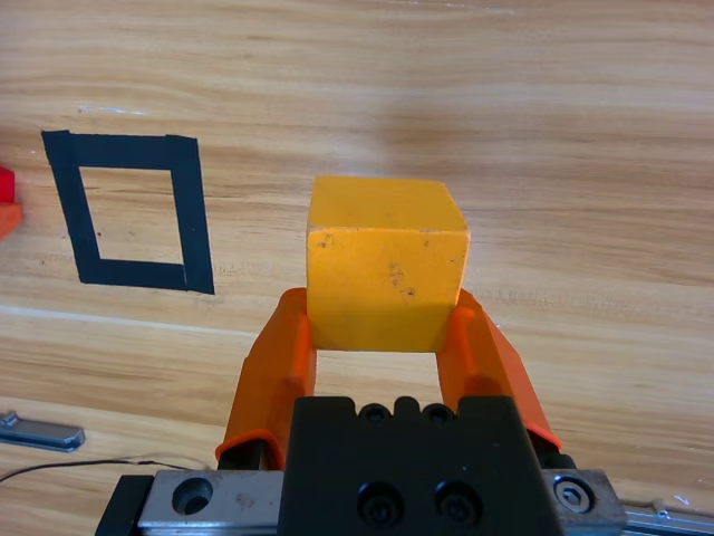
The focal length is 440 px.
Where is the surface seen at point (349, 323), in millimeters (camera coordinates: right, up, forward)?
(-2, -14, 130)

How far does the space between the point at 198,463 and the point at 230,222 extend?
0.224m

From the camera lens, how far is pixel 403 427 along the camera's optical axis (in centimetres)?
7.7

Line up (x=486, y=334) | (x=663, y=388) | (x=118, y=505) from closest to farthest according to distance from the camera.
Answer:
(x=118, y=505) → (x=486, y=334) → (x=663, y=388)

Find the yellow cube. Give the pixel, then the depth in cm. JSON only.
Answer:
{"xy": [385, 265], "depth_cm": 12.0}

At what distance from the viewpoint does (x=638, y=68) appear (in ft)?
0.678

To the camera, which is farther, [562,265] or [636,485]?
[636,485]

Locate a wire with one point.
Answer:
[100,461]

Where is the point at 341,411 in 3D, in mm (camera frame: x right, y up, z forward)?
(-3, -24, 80)

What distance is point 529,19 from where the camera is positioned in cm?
20.5

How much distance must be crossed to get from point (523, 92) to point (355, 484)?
21.3 cm

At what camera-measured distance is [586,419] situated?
294mm

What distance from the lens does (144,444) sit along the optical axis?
14.63 inches

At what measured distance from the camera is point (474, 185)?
9.50 inches

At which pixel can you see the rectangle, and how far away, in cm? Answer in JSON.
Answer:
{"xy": [132, 211], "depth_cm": 28.0}

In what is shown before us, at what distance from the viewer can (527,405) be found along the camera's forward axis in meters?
0.095

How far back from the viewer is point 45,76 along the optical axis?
25.2 cm

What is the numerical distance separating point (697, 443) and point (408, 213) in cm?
30.0

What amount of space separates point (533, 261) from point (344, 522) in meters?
0.223

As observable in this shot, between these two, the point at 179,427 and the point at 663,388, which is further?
the point at 179,427
